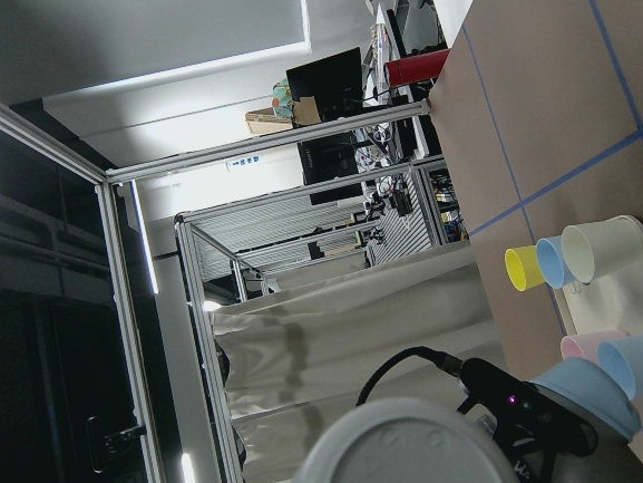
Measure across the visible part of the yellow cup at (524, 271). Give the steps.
Actual size ≈ 7.0 cm
Opposite edges: (518, 248), (529, 288)
Apparent size = √((529 − 518)² + (288 − 248)²) = 41 px
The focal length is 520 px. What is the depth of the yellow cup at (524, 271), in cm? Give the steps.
Depth = focal length × actual size / apparent size = 520 × 7.0 / 41 = 88.8 cm
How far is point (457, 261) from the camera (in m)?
1.951
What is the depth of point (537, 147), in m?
0.898
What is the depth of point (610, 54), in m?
0.647
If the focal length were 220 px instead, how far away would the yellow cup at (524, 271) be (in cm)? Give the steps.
Depth = focal length × actual size / apparent size = 220 × 7.0 / 41 = 37.6 cm
